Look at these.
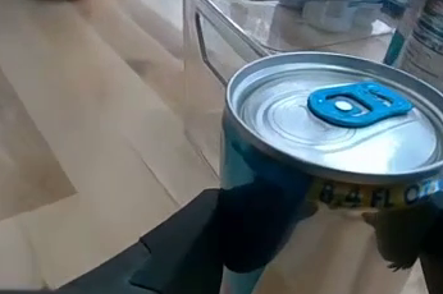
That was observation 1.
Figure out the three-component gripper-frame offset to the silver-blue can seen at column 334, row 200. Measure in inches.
The move is 0.1 in to the right, 0.7 in up and 1.2 in back.

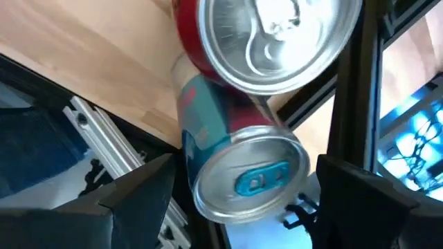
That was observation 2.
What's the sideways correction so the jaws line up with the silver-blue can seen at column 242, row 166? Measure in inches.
Just about 0.1 in to the left.

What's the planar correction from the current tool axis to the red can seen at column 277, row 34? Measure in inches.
Translate 0.2 in to the right and 2.3 in up.

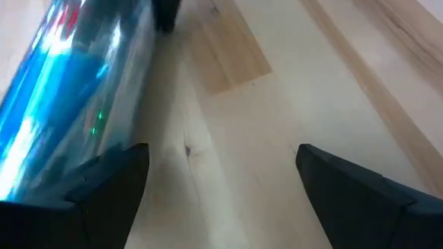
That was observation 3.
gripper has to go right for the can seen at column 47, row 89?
No.

